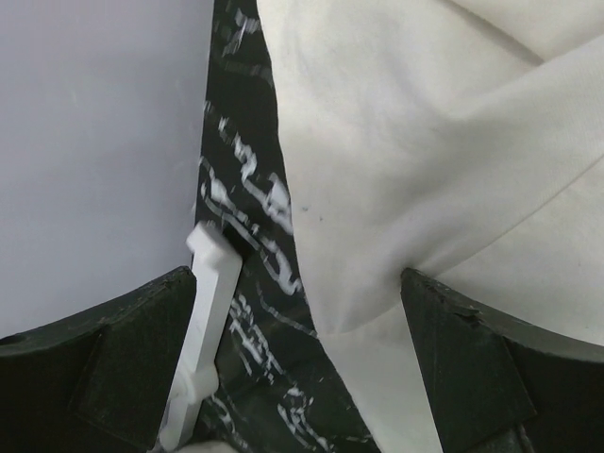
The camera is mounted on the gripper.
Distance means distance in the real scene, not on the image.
the spot at [575, 345] to the spot at [569, 427] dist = 0.02 meters.
the spot at [443, 219] to the spot at [312, 93] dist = 0.07 meters.
the spot at [383, 231] to the spot at [570, 193] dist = 0.06 meters.
camera proximity the spot at [570, 193] vs the spot at [383, 231] = The spot at [570, 193].
the spot at [569, 427] depth value = 0.06 meters.
the spot at [575, 345] depth from viewpoint = 0.07 meters.
depth to the spot at [58, 346] = 0.07 meters.
